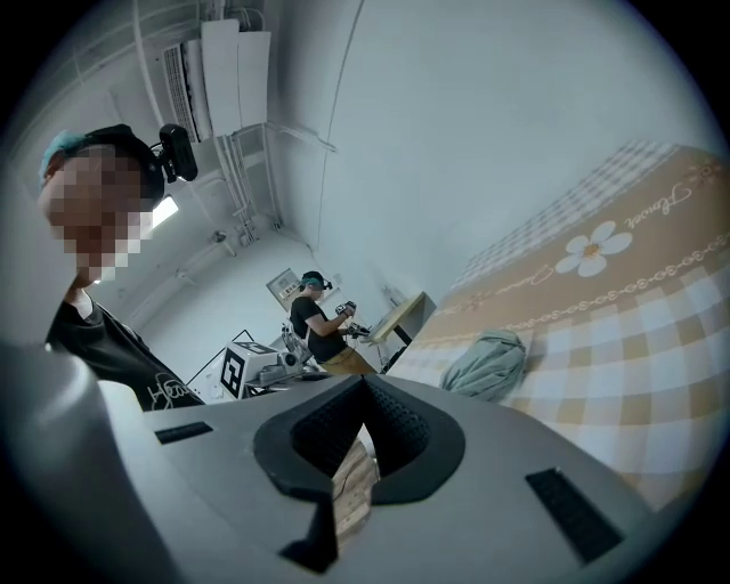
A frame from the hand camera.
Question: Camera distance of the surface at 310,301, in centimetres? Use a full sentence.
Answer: From the lens, the surface at 310,301 is about 137.5 centimetres away.

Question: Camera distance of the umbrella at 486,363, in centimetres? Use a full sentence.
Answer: From the lens, the umbrella at 486,363 is about 19.8 centimetres away.

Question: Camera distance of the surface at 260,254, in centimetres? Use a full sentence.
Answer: From the lens, the surface at 260,254 is about 257.9 centimetres away.

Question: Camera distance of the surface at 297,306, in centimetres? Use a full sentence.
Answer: From the lens, the surface at 297,306 is about 132.6 centimetres away.

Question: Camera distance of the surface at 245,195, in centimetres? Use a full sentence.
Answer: From the lens, the surface at 245,195 is about 188.9 centimetres away.

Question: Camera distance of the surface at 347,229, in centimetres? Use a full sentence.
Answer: From the lens, the surface at 347,229 is about 174.6 centimetres away.

